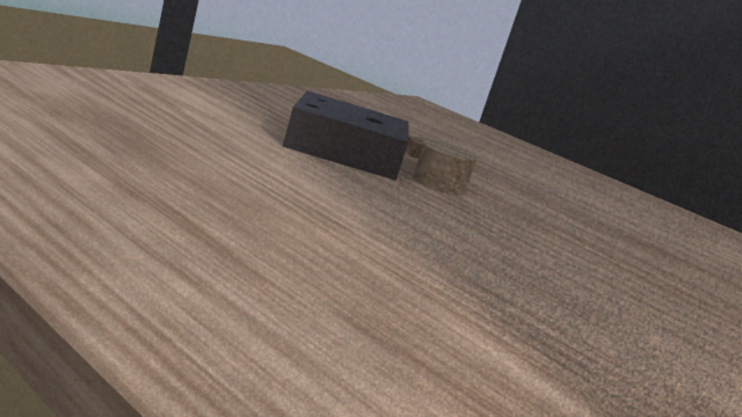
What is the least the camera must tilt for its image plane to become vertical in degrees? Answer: 18 degrees
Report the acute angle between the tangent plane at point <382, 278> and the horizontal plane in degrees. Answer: 0 degrees
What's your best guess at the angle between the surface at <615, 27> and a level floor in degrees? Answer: 90 degrees
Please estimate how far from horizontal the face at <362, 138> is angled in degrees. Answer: 90 degrees
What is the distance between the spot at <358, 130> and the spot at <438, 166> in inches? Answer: 2 in
